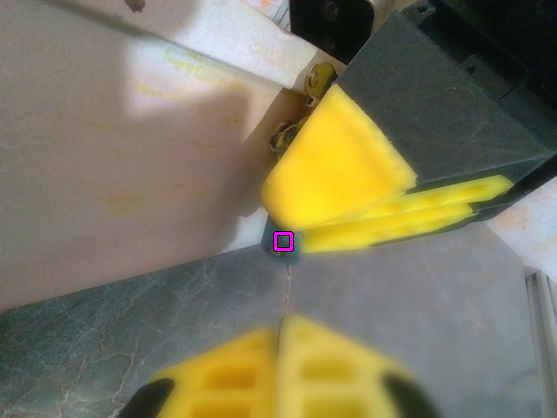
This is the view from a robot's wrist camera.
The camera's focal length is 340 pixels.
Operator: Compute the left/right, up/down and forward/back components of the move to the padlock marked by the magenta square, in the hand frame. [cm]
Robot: right by 0, up by 2, forward by 2
